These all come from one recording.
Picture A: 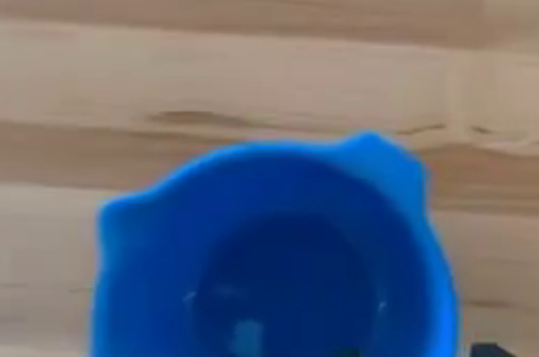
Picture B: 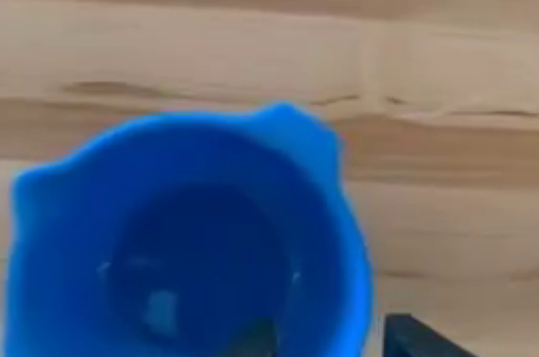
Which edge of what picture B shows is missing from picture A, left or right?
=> right
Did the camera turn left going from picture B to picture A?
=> yes
